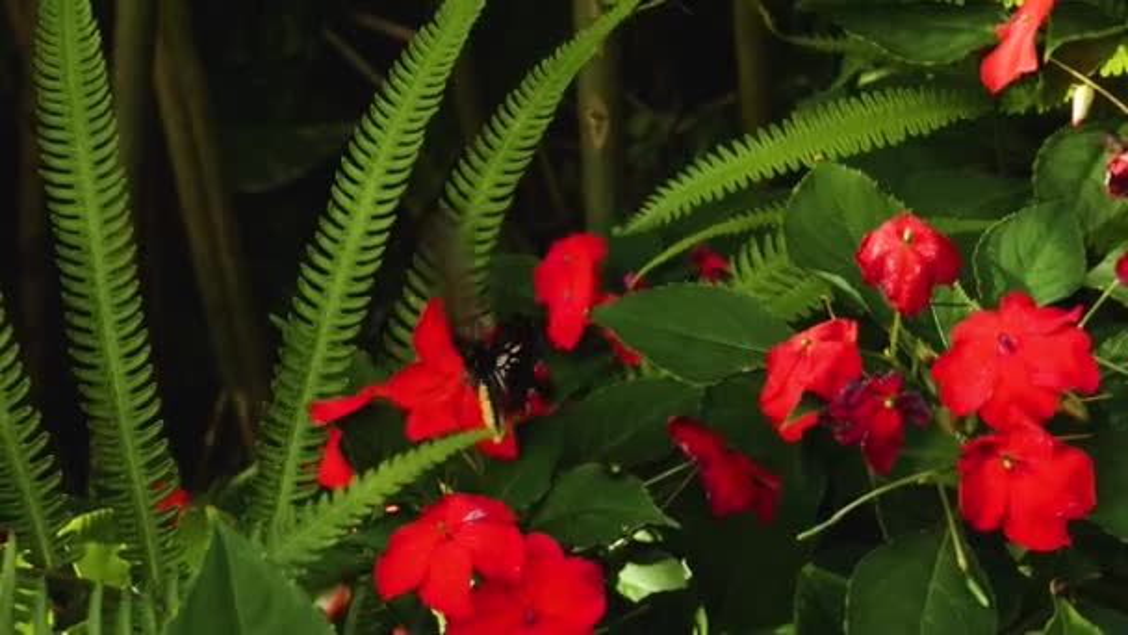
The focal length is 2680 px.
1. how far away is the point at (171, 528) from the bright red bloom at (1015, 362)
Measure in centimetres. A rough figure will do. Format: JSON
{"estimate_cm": 27}
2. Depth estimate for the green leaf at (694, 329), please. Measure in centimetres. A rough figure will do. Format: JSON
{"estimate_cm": 81}
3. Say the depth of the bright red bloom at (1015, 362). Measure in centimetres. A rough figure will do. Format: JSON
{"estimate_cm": 75}
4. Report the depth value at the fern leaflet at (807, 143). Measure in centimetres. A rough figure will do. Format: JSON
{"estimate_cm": 91}
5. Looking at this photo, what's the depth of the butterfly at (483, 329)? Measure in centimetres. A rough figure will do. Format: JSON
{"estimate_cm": 82}
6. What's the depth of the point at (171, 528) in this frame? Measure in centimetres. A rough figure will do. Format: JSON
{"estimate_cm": 84}
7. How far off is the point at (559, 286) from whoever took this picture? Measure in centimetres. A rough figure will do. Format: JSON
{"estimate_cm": 88}
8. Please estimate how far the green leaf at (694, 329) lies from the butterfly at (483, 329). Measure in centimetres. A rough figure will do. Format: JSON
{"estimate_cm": 6}
